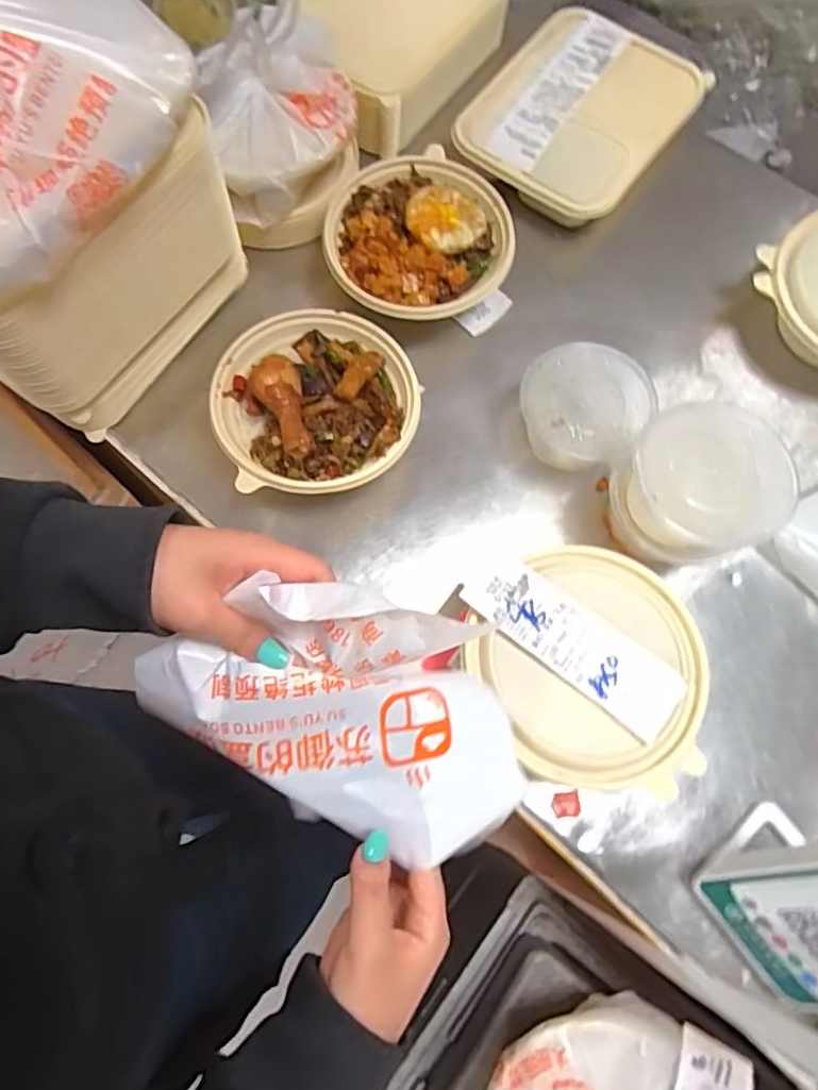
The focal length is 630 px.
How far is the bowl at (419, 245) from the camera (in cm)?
63.3
